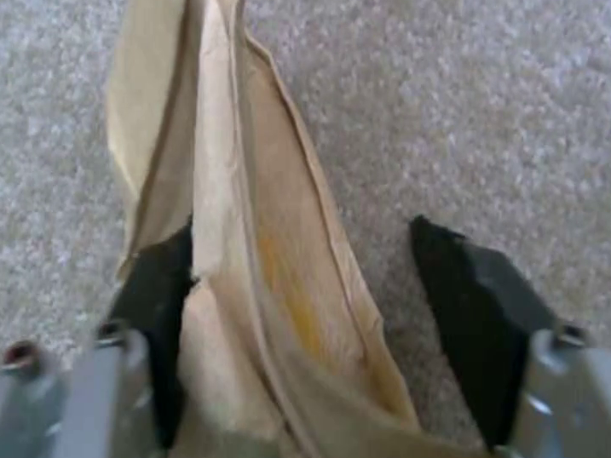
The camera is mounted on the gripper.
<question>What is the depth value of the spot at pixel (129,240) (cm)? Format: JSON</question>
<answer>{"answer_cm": 13.4}</answer>
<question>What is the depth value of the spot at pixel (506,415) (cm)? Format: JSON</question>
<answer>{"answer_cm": 9.0}</answer>
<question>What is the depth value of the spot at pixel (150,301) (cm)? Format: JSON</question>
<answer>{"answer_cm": 9.1}</answer>
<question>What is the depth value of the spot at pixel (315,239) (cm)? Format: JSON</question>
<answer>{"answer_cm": 13.0}</answer>
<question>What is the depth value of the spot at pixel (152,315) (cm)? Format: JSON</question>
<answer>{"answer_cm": 8.8}</answer>
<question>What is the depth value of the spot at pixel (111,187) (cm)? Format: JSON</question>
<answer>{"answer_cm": 14.5}</answer>
